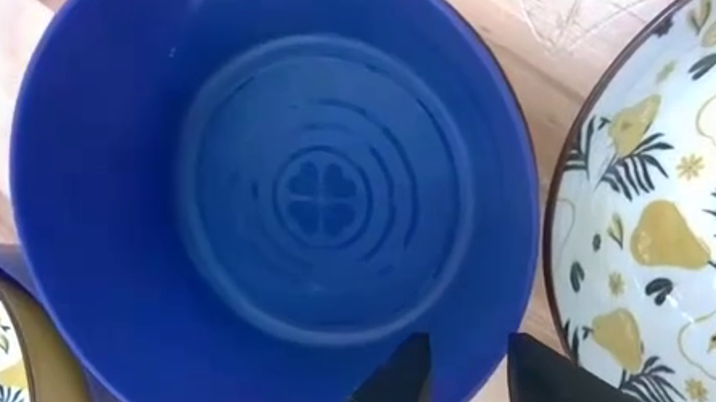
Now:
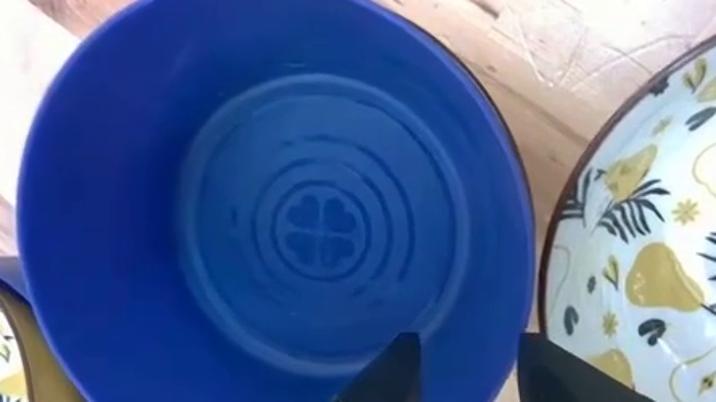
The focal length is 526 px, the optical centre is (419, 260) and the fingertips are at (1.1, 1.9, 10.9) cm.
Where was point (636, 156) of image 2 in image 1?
[639, 107]
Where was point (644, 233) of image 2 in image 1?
[648, 190]
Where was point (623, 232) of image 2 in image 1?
[627, 189]
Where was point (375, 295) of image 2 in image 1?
[379, 262]
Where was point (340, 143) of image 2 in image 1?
[339, 107]
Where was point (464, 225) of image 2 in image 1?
[464, 186]
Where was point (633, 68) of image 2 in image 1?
[632, 22]
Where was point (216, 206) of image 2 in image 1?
[216, 177]
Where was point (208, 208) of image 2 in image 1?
[208, 179]
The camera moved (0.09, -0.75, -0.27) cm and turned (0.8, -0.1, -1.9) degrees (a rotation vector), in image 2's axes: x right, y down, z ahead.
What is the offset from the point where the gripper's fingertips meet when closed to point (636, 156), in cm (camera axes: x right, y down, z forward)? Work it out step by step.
Match in image 1: (639, 107)
Lens distortion: small
With the camera's turn undone = (639, 107) rotated by (-0.8, 0.1, 1.9) degrees = (644, 122)
Disparity in y = 122 - 156 = -34 px
Pixels from centre = 122 - 260 = -138 px
Depth = (focal length × move down - pixels from centre × move ahead) / disparity = (526 × (-0.75) - (-138) × (-0.27)) / (-34) = (-394.5 - 37.26) / (-34) = -431.76 / (-34) = 12.7 cm
Right of the camera = (x - centre x) × depth / focal length = (636 - 419) × 12.7 / 526 = 5.2 cm
Down from the camera = (y - centre y) × depth / focal length = (156 - 260) × 12.7 / 526 = -2.5 cm
From the fingertips = (right, down, depth) - fingertips = (5.2, -2.5, 12.7) - (1.1, 1.9, 10.9) = (4.1, -4.4, 1.8) cm
Would closing now pinch that exact spot? no
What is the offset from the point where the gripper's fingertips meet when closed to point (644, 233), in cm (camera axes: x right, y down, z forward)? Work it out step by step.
Match in image 1: (648, 190)
Lens distortion: small
With the camera's turn undone = (648, 190) rotated by (-0.8, 0.1, 1.9) degrees = (651, 205)
Disparity in y = 205 - 233 = -28 px
Pixels from centre = 205 - 260 = -55 px
Depth = (focal length × move down - pixels from centre × move ahead) / disparity = (526 × (-0.75) - (-55) × (-0.27)) / (-28) = (-394.5 - 14.85) / (-28) = -409.35 / (-28) = 14.6 cm
Right of the camera = (x - centre x) × depth / focal length = (644 - 419) × 14.6 / 526 = 6.2 cm
Down from the camera = (y - centre y) × depth / focal length = (233 - 260) × 14.6 / 526 = -0.7 cm
From the fingertips = (right, down, depth) - fingertips = (6.2, -0.7, 14.6) - (1.1, 1.9, 10.9) = (5.1, -2.6, 3.7) cm
Would closing now pinch that exact spot? no
